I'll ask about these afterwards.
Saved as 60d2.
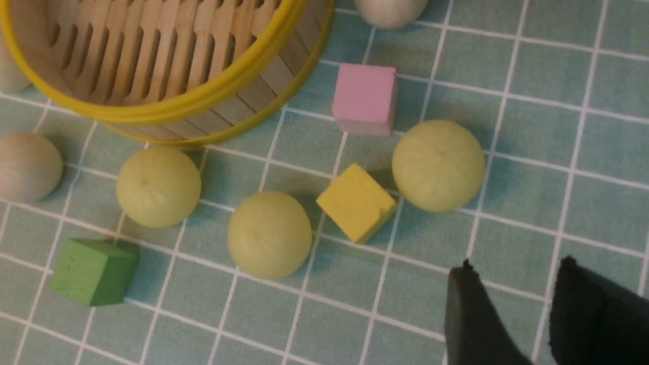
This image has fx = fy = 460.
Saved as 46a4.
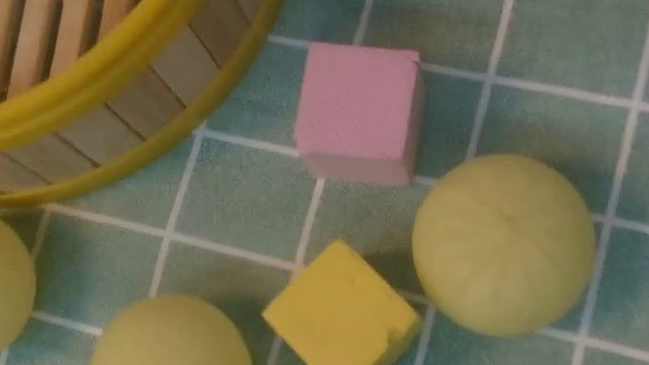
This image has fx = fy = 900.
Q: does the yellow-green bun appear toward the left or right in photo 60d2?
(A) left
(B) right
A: B
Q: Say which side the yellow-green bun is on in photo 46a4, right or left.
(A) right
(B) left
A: A
